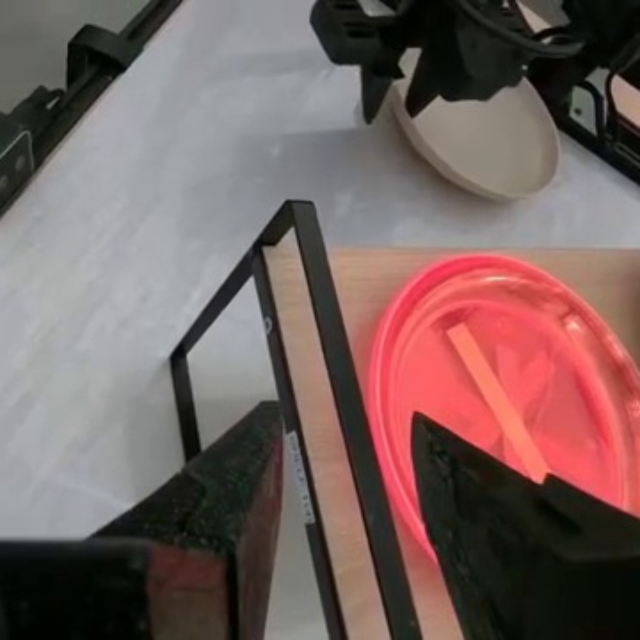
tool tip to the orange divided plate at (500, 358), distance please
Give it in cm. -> about 17.9 cm
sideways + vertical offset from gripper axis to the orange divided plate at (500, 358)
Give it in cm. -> right: 8.9 cm / down: 5.2 cm
